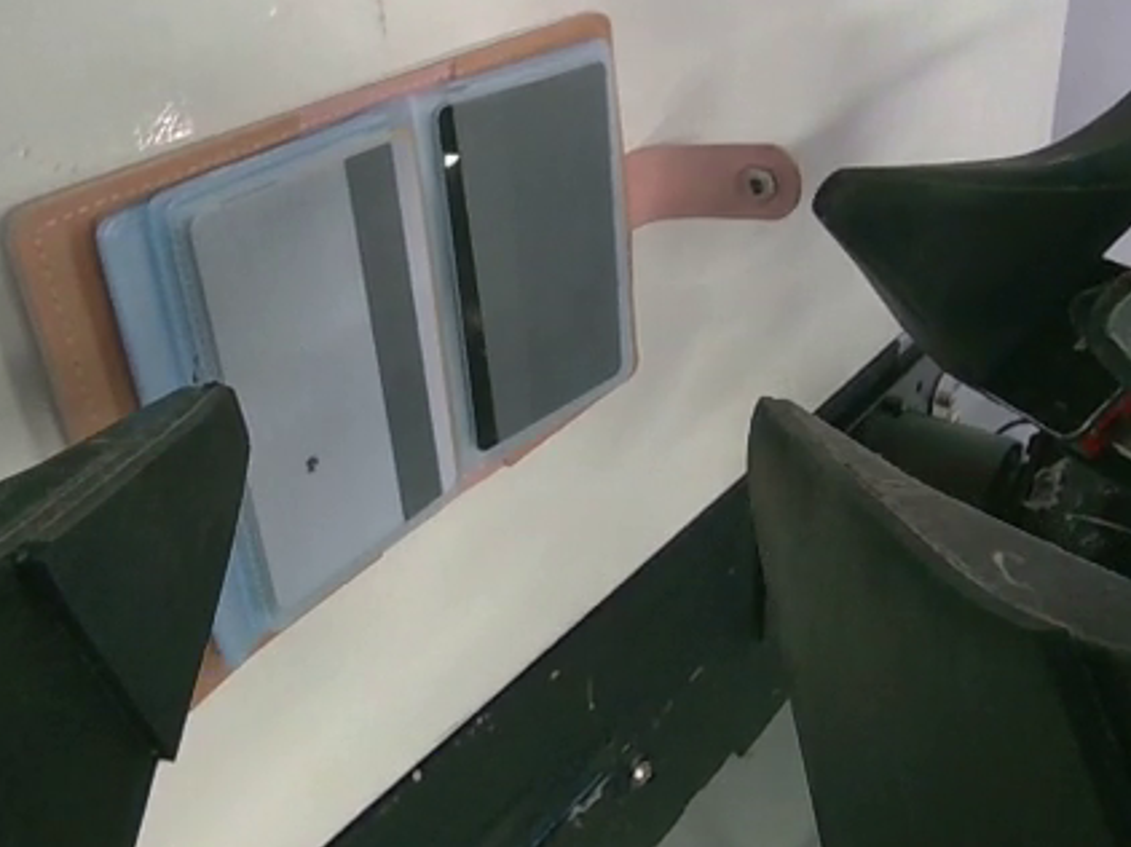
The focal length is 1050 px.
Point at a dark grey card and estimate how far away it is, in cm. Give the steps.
Position in the image: (537, 253)
Edges: (519, 80), (560, 407)
Apparent size = √((560 − 519)² + (407 − 80)²) = 330 px
Actual size ≈ 8.4 cm
Depth = focal length × actual size / apparent size = 1050 × 8.4 / 330 = 26.7 cm
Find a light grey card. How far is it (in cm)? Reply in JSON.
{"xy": [301, 352], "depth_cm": 20.1}
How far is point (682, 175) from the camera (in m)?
0.293
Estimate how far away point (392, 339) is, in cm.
22.0
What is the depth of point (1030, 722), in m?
0.064
